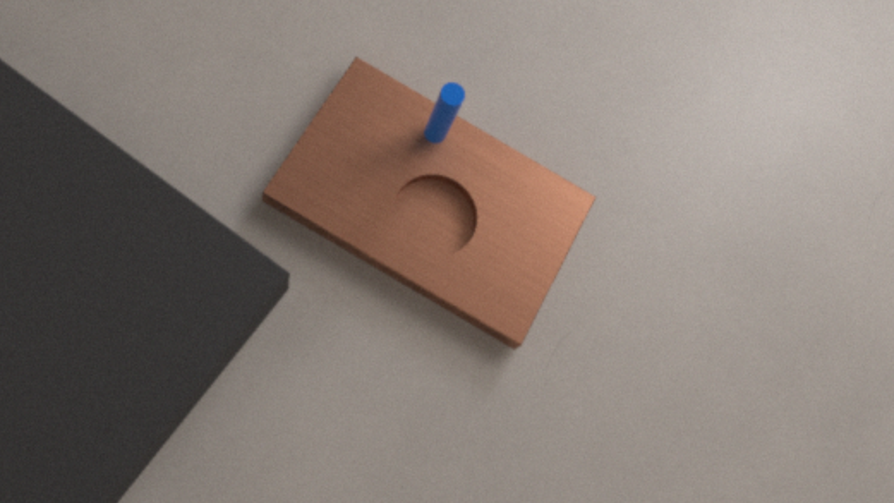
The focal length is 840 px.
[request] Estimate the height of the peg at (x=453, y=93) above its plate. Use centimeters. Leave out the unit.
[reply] 3
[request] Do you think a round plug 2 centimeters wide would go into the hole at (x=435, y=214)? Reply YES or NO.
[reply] YES
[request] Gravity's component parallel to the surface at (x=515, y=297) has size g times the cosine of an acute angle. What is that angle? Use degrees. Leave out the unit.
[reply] 90
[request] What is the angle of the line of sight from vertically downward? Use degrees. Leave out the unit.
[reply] 19
